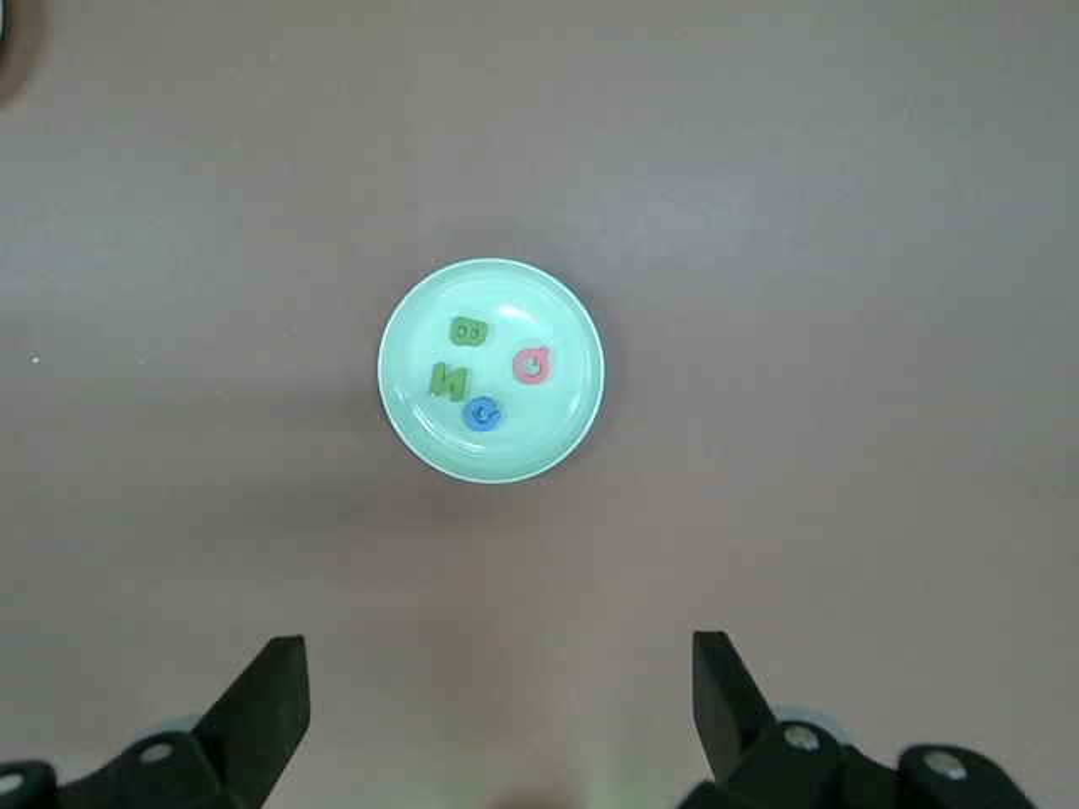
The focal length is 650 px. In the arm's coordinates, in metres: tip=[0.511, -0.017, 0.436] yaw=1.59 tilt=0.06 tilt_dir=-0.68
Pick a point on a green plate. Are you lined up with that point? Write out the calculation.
Green plate: at (493, 353)
Going straight down, the gripper lands at: (544, 396)
Offset right in the image ≈ -0.045 m
Offset up in the image ≈ 0.040 m
Image right, in the arm's axes = (cos(yaw), sin(yaw)) = (cos(1.59), sin(1.59)) = (-0.019, 1.000)
Image up, in the arm's axes = (-sin(yaw), cos(yaw)) = (-1.000, -0.019)
Move = offset right * image right + offset up * image up = -0.045 * (-0.019, 1.000) + 0.040 * (-1.000, -0.019) = (-0.039, -0.046) m
Target = tip + move = (0.511, -0.017) + (-0.039, -0.046) = (0.472, -0.063) m
Length of the move = sqrt((-0.039)^2 + (-0.046)^2) = 0.060 m
Lined up (within 0.02 m)? 0.060 >= 0.02, so no
